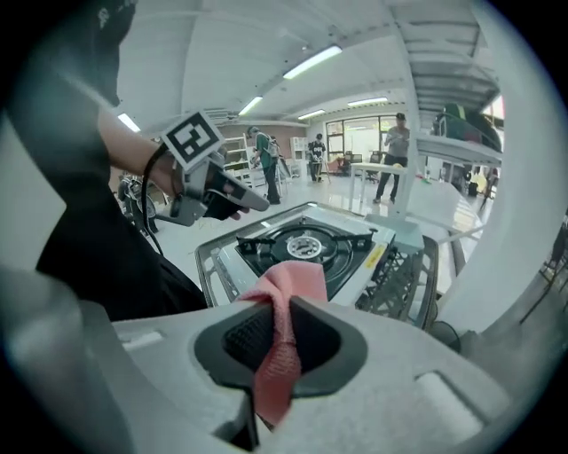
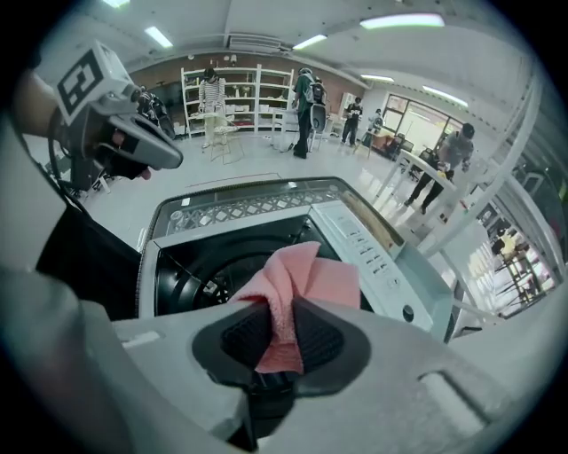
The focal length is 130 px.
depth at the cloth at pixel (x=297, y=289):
0.11 m
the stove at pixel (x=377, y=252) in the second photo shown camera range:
0.17 m
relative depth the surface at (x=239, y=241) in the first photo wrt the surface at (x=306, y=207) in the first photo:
-0.42 m
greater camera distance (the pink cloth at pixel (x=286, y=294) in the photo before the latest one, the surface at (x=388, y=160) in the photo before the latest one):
the surface at (x=388, y=160) in the photo before the latest one
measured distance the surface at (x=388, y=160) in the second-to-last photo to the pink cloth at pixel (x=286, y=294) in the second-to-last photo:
2.90 m
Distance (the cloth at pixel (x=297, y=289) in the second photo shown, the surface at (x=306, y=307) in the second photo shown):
0.03 m
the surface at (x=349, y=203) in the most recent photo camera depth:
0.30 m
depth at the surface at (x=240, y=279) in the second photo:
0.13 m
